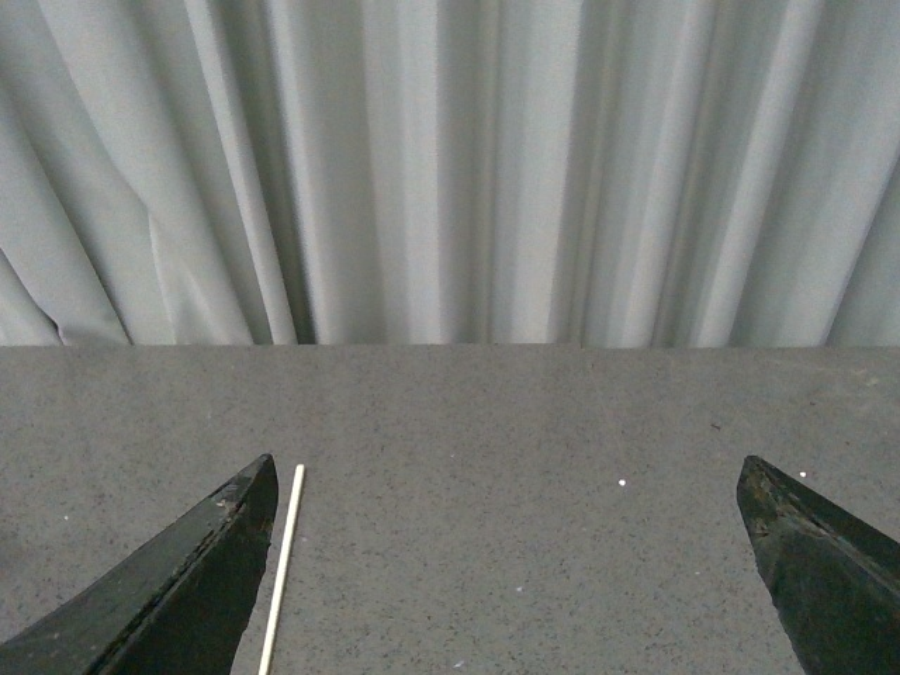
Prompt: Is the chopstick at <281, 567> right of the gripper or left of it?
Response: Looks like left.

Prompt: What distance along the pointing axis separates the jaws from the chopstick at <281, 567>?
Response: It's 19.5 centimeters.

